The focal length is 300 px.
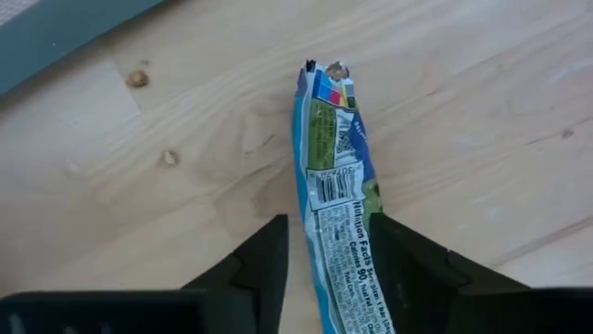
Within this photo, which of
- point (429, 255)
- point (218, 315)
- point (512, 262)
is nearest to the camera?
point (218, 315)

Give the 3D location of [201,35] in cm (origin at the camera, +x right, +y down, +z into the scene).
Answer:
(-4.4, -6.1, 13.6)

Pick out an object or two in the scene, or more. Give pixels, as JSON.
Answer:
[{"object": "slim blue-wrapped granola bar", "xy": [338, 200]}]

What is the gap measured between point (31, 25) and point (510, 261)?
257 millimetres

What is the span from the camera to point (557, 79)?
140mm

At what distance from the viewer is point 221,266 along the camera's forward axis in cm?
6.8

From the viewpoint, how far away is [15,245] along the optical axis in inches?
6.04

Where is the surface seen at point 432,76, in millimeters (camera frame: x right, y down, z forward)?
(62, -44, 139)

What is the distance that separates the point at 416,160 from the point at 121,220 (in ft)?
0.494

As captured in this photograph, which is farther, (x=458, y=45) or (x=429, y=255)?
(x=458, y=45)

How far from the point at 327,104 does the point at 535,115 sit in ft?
0.356

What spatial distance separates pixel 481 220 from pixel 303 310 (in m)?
0.104

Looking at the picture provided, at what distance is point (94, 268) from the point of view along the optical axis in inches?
6.14

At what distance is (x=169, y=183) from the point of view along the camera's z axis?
5.83 inches

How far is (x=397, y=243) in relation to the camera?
8.1 centimetres

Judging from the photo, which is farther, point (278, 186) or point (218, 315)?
point (278, 186)

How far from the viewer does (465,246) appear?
154mm

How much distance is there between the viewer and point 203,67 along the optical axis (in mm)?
138
